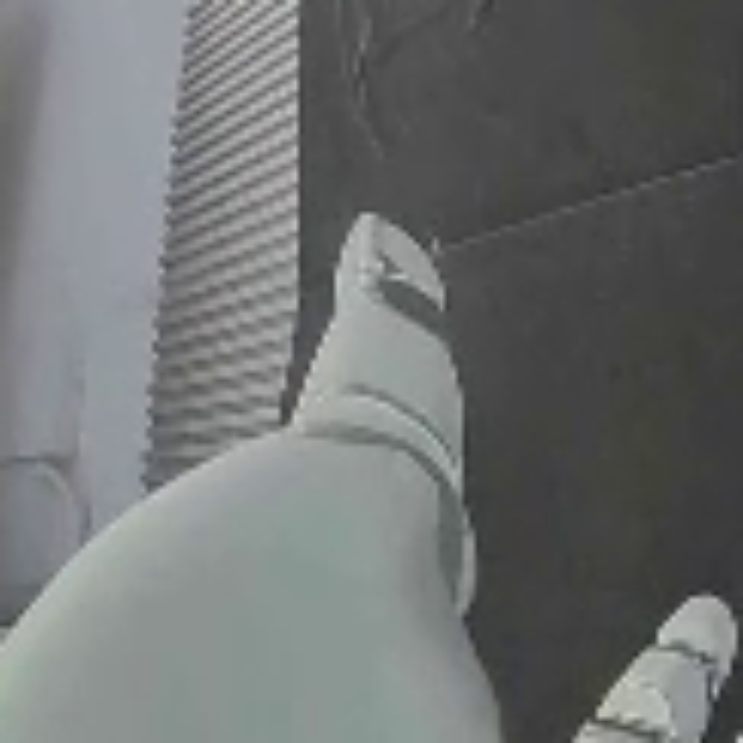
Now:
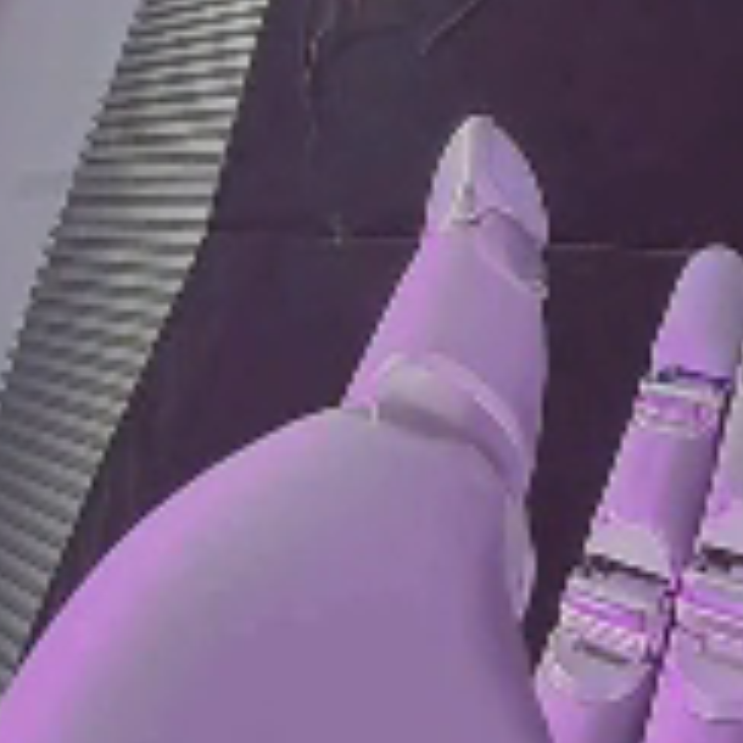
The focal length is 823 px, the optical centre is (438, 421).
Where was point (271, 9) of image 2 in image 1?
[304, 45]
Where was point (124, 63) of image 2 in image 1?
[181, 153]
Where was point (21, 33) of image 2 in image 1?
[75, 162]
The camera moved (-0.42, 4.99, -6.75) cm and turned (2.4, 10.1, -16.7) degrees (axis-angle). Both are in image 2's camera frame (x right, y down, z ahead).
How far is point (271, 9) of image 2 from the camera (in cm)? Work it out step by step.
Same point in image 1: (304, 45)
Lens distortion: too large to triangulate
Depth ≈ 136.0 cm
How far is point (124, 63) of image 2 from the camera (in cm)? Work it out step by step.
Same point in image 1: (181, 153)
Lens distortion: too large to triangulate
Depth ≈ 158.7 cm
